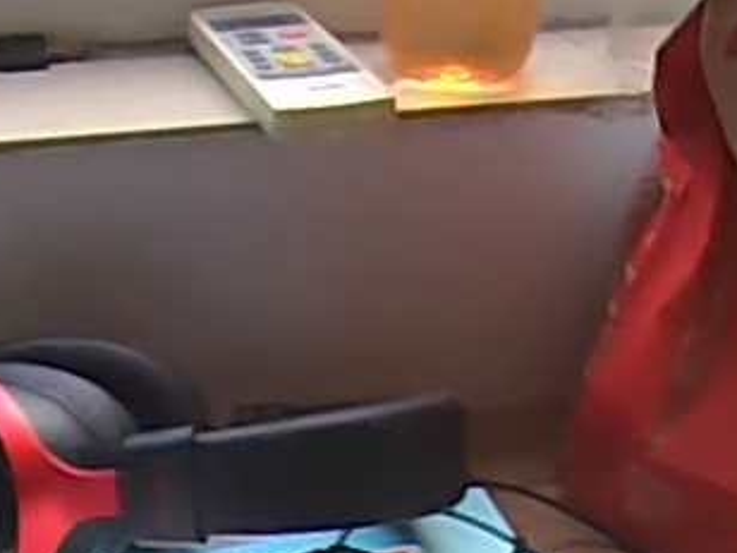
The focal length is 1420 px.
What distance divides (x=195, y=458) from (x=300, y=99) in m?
0.186

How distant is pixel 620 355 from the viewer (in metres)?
0.593

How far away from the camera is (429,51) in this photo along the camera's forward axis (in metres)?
0.658

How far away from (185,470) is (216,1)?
0.313m

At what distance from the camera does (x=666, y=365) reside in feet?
1.880

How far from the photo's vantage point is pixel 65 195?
0.610 metres

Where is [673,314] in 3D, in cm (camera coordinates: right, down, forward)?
(12.1, 1.5, 56.9)

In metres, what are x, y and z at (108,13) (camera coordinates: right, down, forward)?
(-0.126, -0.127, 0.676)

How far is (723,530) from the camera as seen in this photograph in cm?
56.7

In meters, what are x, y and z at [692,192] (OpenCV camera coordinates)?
(0.128, -0.033, 0.568)

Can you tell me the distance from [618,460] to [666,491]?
2.6 cm

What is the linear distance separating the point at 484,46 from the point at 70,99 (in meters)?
0.191

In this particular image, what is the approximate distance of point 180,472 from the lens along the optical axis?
1.460 ft

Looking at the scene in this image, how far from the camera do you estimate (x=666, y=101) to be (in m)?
0.546

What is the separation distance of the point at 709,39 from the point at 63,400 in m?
0.271

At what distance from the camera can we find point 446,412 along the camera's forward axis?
514 millimetres

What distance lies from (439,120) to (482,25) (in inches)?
2.18

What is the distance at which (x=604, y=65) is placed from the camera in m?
0.685
